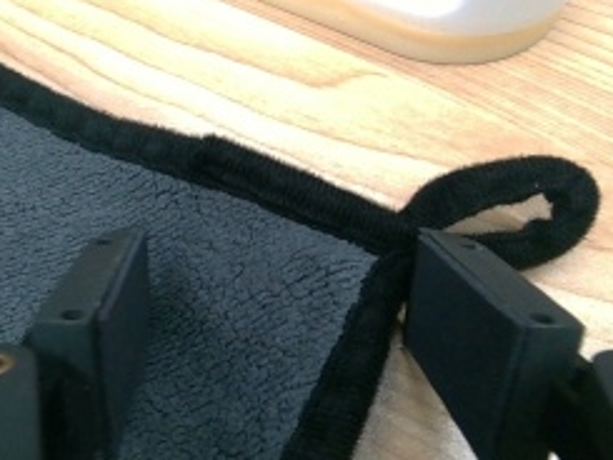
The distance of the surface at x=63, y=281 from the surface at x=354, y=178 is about 3.0 inches.
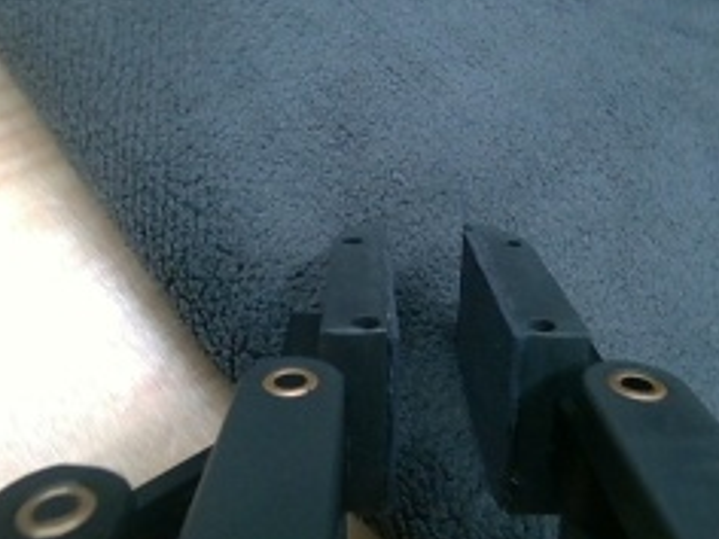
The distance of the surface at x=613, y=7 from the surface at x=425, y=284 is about 4.6 inches.
